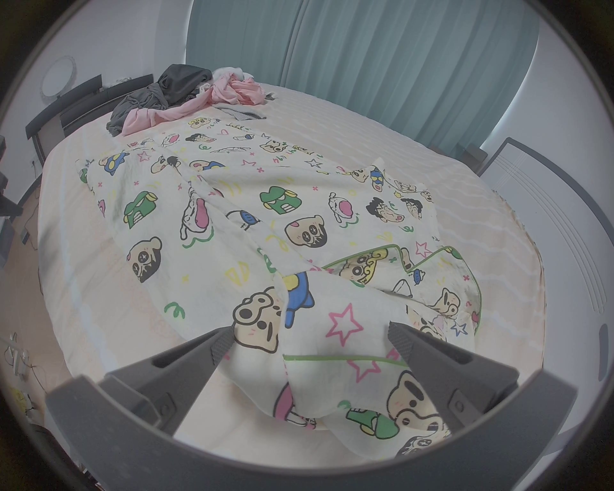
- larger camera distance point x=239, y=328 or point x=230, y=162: Point x=230, y=162.
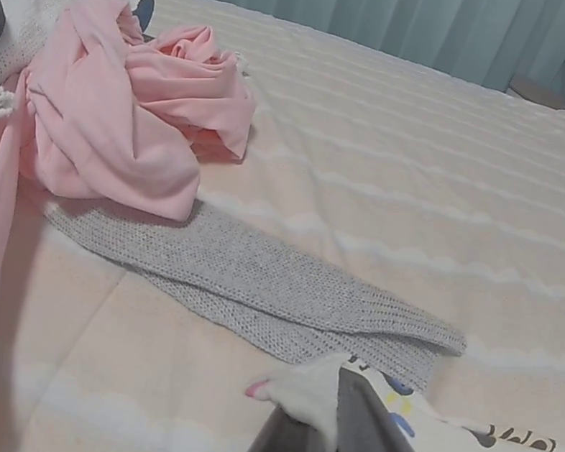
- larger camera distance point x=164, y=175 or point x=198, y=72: Point x=198, y=72.
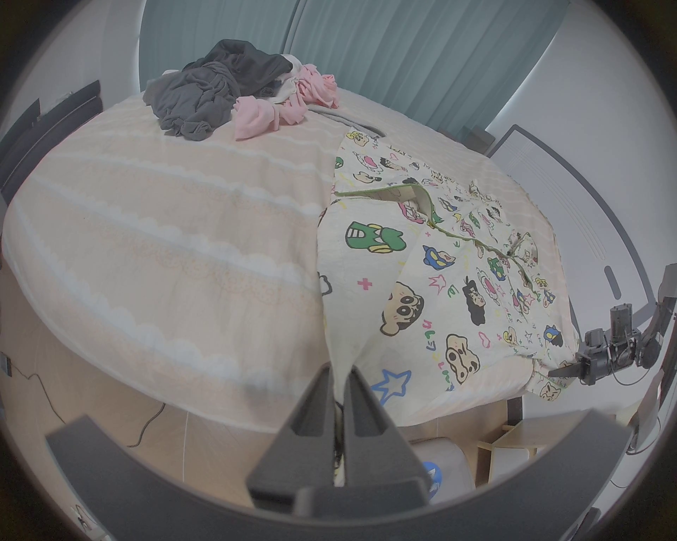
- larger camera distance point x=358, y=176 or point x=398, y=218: Point x=358, y=176.
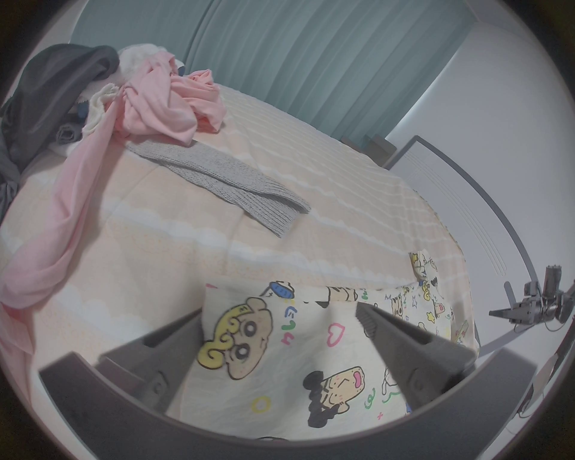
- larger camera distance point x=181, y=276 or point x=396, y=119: Point x=396, y=119.
